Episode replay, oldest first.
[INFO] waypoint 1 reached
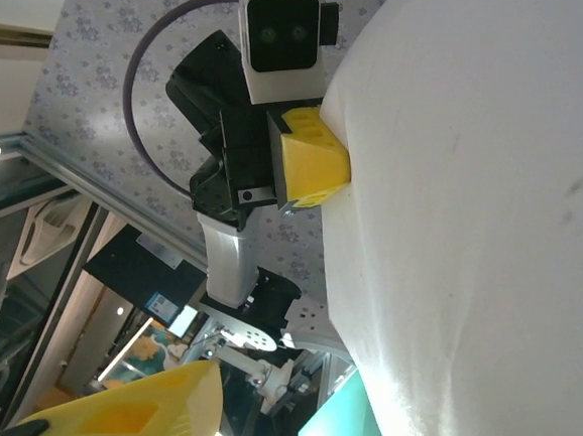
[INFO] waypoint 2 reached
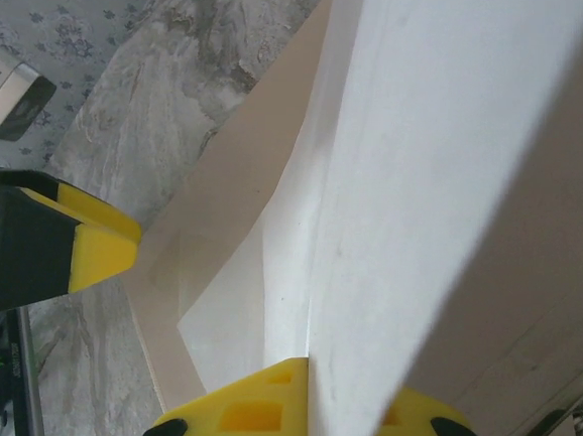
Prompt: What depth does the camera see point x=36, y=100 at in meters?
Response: 0.22

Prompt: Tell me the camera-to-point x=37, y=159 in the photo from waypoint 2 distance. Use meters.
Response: 0.60

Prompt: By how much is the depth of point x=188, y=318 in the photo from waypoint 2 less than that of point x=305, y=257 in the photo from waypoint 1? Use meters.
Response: 0.51

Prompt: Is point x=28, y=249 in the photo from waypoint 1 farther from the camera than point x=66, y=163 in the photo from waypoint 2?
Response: yep

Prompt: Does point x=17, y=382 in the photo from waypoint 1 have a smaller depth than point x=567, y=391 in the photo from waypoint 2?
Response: nope

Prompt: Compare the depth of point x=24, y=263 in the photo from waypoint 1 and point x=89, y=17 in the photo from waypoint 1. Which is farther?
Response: point x=24, y=263 in the photo from waypoint 1

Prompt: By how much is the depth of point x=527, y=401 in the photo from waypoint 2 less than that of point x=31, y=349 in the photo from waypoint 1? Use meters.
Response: 4.31

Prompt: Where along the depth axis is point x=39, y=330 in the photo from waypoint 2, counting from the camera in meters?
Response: 0.39

